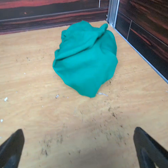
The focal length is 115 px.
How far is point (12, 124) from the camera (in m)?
0.205
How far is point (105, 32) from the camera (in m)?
0.276
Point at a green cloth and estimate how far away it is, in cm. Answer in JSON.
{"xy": [85, 59], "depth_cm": 23.7}
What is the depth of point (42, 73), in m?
0.294
